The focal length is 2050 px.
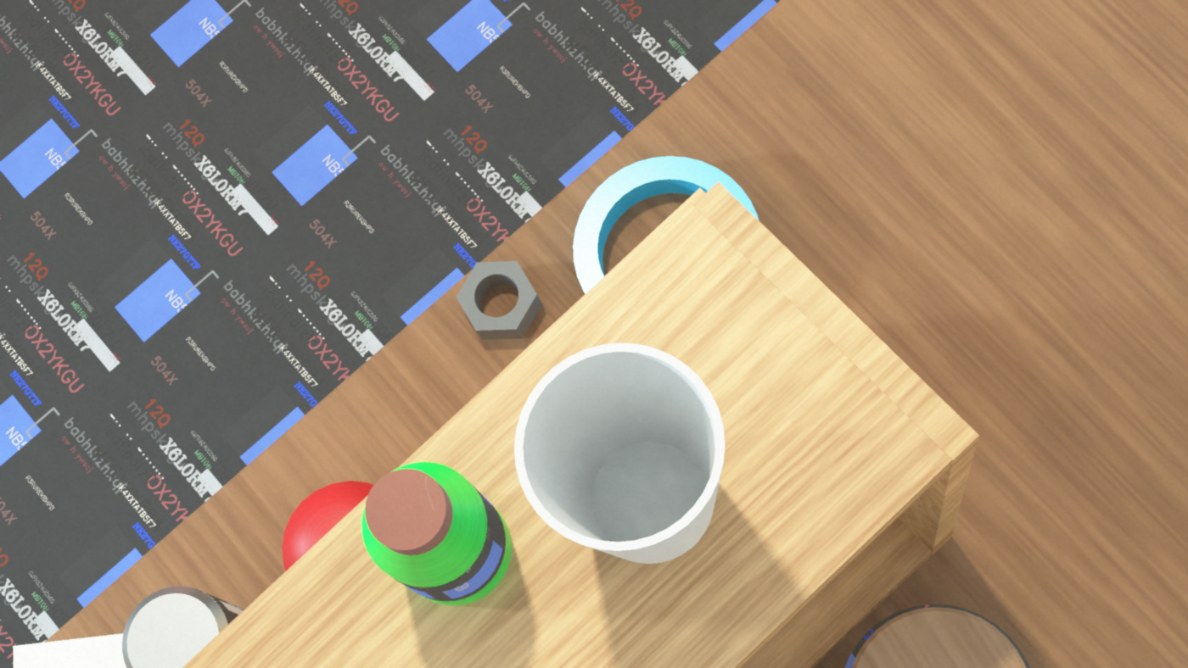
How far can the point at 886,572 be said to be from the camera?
1056 mm

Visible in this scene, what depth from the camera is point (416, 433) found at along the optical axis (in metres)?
1.12

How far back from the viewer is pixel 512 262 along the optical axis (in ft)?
3.67

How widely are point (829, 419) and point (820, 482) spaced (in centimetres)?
2.6

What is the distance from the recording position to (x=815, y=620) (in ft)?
3.46

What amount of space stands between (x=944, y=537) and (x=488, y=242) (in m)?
1.16

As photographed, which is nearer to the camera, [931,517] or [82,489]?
[931,517]

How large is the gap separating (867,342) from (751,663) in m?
0.27

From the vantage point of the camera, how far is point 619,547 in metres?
0.72

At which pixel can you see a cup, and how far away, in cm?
(622, 452), 83.4 cm

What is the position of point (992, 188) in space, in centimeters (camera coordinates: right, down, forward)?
(21.6, -7.9, 111.5)

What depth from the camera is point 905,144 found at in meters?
1.13

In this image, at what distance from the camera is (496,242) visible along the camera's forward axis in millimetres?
2149

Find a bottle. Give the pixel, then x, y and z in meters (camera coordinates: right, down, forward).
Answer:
(436,533), at (-0.057, 0.072, 0.741)

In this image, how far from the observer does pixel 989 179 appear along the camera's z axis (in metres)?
1.12

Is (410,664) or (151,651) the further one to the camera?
(151,651)

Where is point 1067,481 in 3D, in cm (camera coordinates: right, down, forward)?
(24.7, 7.7, 107.1)

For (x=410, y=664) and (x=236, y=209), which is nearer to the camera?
(x=410, y=664)

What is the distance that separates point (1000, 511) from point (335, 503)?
345 mm
